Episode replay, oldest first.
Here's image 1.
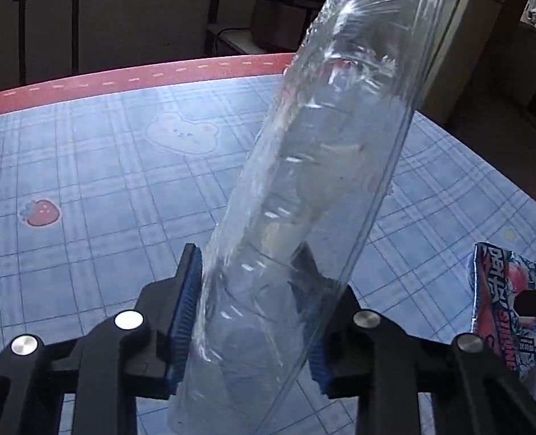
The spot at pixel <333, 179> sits 85 millimetres from the camera.
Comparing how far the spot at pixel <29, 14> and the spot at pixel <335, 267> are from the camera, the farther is the spot at pixel <29, 14>.
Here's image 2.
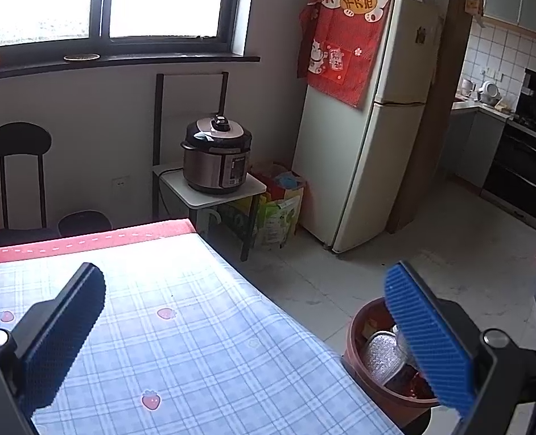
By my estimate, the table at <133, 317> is 515 millimetres from the camera.
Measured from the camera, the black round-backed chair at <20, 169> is 1148 millimetres away.
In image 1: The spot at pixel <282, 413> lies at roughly 171 millimetres from the camera.
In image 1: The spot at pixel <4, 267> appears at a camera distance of 178 millimetres.
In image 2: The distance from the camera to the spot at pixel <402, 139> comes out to 1737 millimetres.
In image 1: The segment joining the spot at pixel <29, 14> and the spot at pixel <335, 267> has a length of 1155 millimetres.
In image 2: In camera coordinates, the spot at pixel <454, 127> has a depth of 2612 millimetres.
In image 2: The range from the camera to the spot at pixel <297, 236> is 2040 millimetres.
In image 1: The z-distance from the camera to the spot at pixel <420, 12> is 75 millimetres.
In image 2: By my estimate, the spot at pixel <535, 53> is 2441 millimetres from the camera.
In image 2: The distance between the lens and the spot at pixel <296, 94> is 1926 millimetres.
